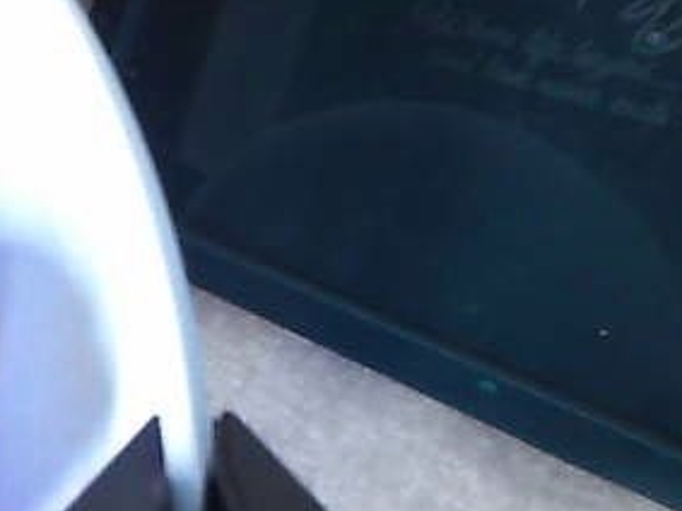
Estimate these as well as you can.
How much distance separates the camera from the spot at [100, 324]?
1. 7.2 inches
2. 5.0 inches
2
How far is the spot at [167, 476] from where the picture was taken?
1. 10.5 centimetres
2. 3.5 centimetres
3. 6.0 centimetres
1
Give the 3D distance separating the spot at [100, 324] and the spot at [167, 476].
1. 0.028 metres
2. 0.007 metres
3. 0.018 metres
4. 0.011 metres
1
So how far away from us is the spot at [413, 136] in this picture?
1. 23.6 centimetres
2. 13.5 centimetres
1
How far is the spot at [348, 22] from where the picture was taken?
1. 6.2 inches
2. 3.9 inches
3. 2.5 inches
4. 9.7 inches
4
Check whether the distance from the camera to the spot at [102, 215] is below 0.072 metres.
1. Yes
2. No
2
